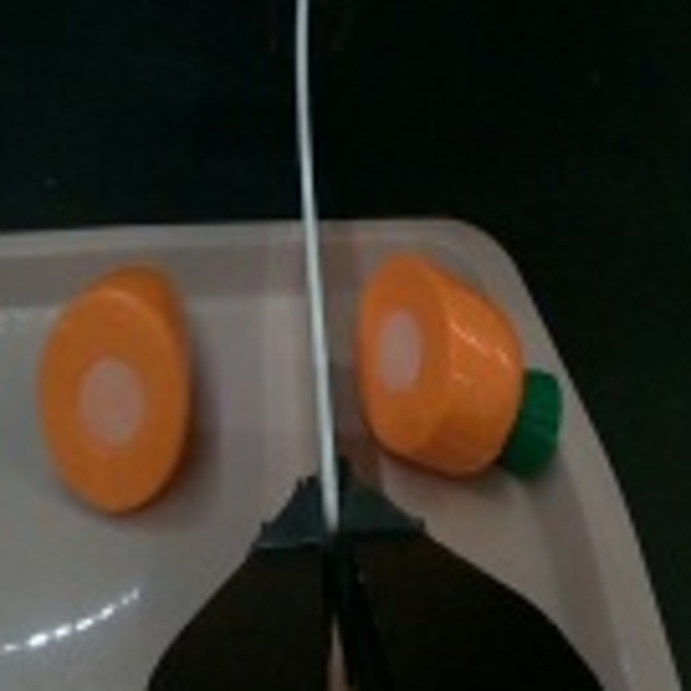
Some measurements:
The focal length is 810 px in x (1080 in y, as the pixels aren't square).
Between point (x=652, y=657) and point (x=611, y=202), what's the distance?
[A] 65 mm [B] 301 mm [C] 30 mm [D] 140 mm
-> [D]
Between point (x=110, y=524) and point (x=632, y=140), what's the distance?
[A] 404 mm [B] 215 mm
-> [B]
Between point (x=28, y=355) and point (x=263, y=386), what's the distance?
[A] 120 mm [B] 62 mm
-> [B]
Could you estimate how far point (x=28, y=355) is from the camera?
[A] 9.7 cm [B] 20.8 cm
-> [B]
